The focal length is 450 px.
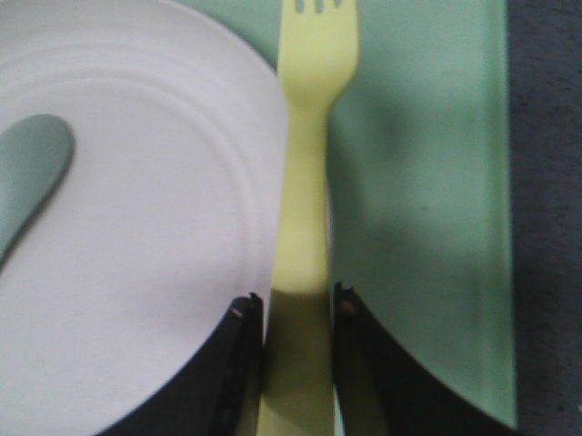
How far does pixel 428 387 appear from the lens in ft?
0.24

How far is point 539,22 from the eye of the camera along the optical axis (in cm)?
21.6

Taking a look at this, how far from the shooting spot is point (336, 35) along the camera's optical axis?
135 mm

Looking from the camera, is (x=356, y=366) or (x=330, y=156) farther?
(x=330, y=156)

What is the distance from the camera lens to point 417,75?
0.21 metres

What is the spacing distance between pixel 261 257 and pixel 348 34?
0.10 m

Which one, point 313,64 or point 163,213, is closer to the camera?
point 313,64

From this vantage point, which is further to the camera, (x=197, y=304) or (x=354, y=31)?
(x=197, y=304)

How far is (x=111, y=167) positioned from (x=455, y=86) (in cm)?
16.3

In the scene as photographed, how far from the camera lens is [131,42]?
0.20 metres

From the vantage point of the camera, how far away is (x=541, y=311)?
19.6 centimetres

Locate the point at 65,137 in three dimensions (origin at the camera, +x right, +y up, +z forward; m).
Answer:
(-0.101, 0.032, 0.205)

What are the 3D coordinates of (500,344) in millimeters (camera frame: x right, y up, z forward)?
(90, -58, 191)

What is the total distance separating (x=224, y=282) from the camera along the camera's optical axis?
199 mm

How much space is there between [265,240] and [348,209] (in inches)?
1.59

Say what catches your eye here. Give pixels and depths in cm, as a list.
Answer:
- tray (427,200): 20.2 cm
- fork (309,181): 12.4 cm
- green utensil (27,173): 19.1 cm

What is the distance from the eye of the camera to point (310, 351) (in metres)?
0.11

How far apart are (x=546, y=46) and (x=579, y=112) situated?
1.37 inches
